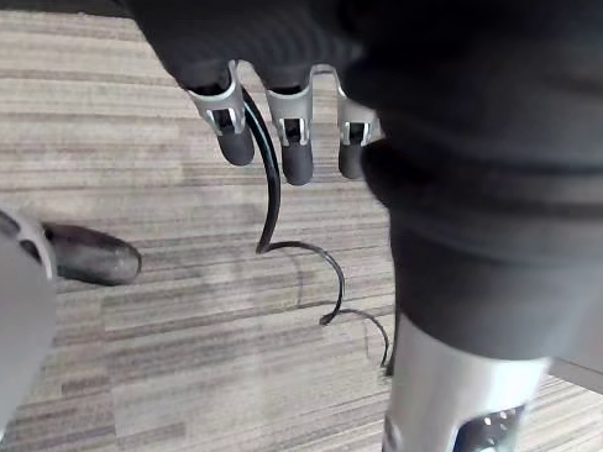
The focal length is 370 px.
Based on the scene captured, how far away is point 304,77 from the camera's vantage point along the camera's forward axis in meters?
0.137

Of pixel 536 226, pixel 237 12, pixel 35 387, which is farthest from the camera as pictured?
pixel 35 387

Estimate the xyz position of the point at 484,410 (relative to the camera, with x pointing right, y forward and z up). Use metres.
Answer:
(0.038, 0.074, -0.038)

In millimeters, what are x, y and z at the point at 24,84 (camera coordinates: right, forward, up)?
(-373, 549, 192)

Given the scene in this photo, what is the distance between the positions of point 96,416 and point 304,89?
0.608m

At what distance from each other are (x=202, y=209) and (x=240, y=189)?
6.6cm

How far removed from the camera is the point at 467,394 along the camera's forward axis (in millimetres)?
74

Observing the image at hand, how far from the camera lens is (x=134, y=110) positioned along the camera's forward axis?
0.575 metres

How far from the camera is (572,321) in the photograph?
0.064 metres

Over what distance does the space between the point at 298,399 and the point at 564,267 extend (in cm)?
66.5

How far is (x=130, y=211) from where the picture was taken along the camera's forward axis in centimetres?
57.6

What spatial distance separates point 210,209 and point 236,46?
523 millimetres

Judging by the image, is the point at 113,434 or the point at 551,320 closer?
the point at 551,320

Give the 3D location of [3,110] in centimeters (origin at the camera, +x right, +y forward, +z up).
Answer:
(-39.6, 54.4, 15.5)

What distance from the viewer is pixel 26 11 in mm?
548

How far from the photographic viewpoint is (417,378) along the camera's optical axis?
0.266 feet

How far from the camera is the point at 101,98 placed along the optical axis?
567mm

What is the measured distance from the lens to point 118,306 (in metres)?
0.574

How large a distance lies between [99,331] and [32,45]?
0.406 m

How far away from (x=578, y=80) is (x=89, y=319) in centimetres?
63.4

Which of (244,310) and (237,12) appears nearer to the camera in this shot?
(237,12)

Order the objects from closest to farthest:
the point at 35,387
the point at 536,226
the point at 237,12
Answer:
the point at 536,226 → the point at 237,12 → the point at 35,387
